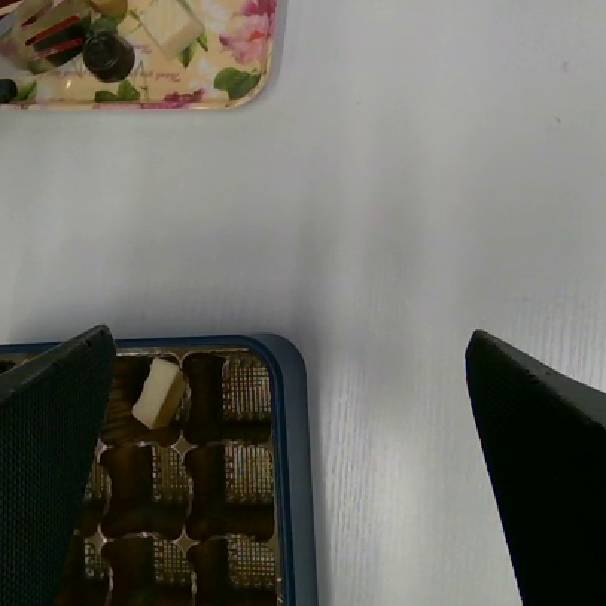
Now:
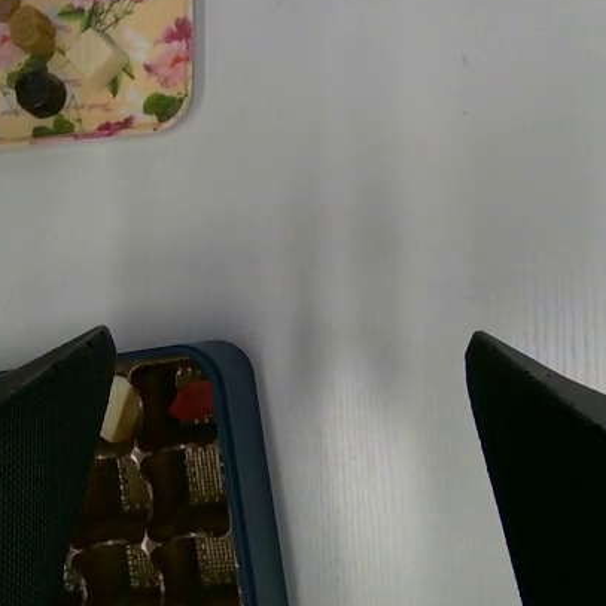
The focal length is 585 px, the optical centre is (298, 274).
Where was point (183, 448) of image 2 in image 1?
[227, 444]
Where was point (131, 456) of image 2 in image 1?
[173, 446]
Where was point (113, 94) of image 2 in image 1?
[184, 64]
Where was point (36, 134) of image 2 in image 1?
[99, 99]
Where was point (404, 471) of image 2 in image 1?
[456, 491]
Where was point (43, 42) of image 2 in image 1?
[116, 3]
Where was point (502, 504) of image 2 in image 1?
on the gripper
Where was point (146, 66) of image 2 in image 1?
[222, 38]
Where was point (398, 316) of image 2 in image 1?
[466, 327]
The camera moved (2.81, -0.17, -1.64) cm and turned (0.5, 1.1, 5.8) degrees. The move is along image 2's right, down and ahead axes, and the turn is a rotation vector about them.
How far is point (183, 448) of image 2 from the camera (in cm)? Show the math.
Same point in image 1: (227, 444)
Lens distortion: small
Without the rotation = (227, 444) rotated by (-0.5, -1.1, -5.8) degrees = (233, 457)
Parallax in x = 233 - 183 = 50 px
Pixels from centre = 233 - 298 = -65 px
Depth = (focal length · move right - pixels from centre · move ahead) / parallax = (585 · 2.81 - (-65) · (-1.64)) / 50 = (1643.85 - 106.6) / 50 = 1537.25 / 50 = 30.7 cm
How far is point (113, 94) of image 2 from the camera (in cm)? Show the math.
Same point in image 1: (184, 64)
Lens distortion: small
Without the rotation = (184, 64) rotated by (-0.5, -1.1, -5.8) degrees = (152, 82)
Parallax in x = 152 - 113 = 39 px
Pixels from centre = 152 - 298 = -146 px
Depth = (focal length · move right - pixels from centre · move ahead) / parallax = (585 · 2.81 - (-146) · (-1.64)) / 39 = (1643.85 - 239.44) / 39 = 1404.41 / 39 = 36.0 cm
